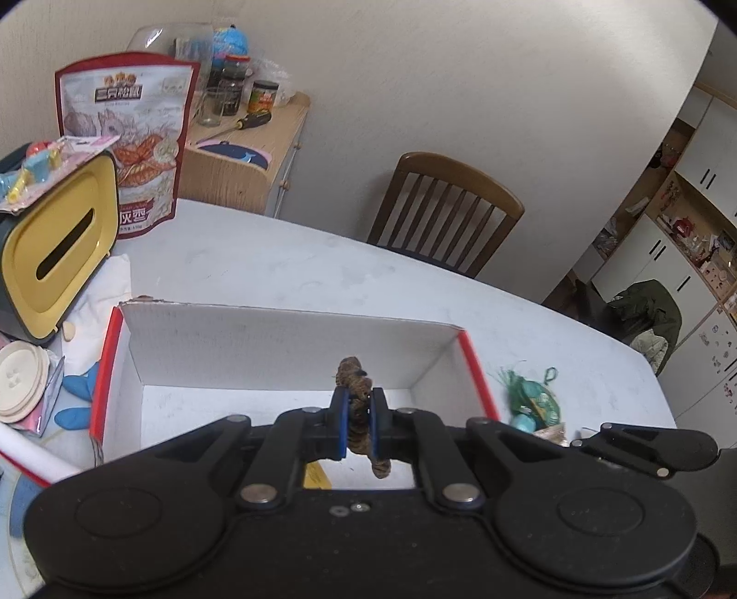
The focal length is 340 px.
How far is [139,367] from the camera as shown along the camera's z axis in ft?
0.77

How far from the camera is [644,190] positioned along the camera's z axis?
1984 mm

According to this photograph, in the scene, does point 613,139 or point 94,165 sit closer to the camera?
point 94,165

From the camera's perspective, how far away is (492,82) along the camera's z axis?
80.5 cm

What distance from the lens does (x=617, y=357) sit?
600 millimetres

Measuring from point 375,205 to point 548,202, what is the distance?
65.9 cm

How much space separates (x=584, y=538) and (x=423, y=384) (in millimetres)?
299

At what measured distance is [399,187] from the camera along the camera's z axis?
0.95 meters

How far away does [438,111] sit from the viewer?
0.89 metres

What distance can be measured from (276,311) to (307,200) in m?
0.97

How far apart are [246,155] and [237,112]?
0.27 metres

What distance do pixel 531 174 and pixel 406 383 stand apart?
1.04 metres

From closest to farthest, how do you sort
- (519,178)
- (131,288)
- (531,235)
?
(131,288) → (519,178) → (531,235)

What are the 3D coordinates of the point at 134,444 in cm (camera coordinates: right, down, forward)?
(-17.2, 9.8, 20.5)

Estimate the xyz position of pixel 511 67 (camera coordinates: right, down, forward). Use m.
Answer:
(0.451, -0.741, 0.760)

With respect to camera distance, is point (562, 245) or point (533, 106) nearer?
point (533, 106)

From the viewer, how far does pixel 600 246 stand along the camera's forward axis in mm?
2342

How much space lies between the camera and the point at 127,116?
253 mm

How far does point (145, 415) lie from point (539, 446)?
0.936ft

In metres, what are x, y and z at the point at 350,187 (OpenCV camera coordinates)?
(-0.035, -0.419, 1.086)

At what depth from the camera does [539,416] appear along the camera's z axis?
1.197 ft

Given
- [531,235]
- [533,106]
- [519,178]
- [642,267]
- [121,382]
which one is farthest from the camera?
[642,267]

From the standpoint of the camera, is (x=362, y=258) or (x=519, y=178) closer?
(x=362, y=258)
